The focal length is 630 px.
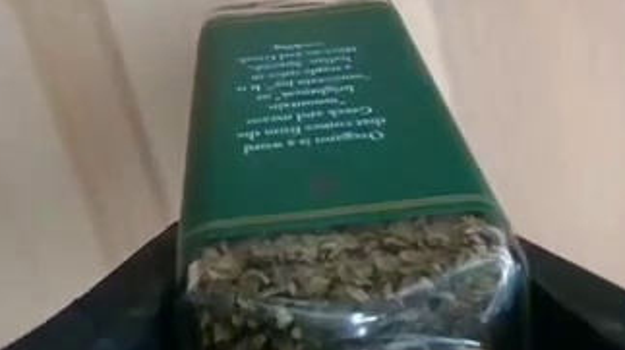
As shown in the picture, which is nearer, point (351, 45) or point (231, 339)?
point (231, 339)

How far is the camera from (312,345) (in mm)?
66

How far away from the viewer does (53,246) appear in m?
0.192

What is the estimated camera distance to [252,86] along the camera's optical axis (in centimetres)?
10.2

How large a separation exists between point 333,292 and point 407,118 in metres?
0.034

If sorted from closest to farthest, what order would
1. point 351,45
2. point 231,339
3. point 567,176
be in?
1. point 231,339
2. point 351,45
3. point 567,176

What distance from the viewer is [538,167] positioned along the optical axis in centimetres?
20.7

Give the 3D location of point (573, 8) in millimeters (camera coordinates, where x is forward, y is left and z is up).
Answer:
(198, -81, 52)

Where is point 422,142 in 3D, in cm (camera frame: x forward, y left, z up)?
(8.7, -1.5, 0.5)

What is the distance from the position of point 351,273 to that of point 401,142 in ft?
0.080

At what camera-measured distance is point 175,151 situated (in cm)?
19.1

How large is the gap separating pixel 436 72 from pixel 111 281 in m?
0.140

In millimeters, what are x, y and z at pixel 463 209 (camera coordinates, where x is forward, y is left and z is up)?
(76, -18, -4)

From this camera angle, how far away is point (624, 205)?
0.701 feet

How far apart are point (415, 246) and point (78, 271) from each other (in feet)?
0.491

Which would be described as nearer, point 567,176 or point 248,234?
point 248,234

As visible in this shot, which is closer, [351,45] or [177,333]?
[177,333]

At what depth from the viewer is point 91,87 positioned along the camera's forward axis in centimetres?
18.4

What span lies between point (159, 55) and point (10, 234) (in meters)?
0.071

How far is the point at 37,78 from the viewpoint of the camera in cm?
18.1

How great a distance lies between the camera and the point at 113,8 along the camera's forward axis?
18.0 cm

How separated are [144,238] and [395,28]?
0.113 metres

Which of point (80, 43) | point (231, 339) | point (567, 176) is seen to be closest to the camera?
point (231, 339)
